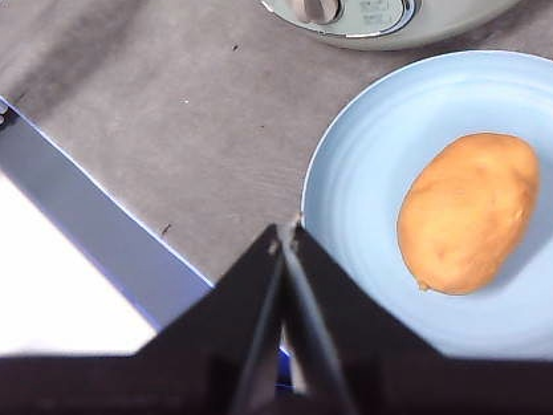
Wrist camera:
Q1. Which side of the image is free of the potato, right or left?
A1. left

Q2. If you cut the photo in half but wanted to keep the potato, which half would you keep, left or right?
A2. right

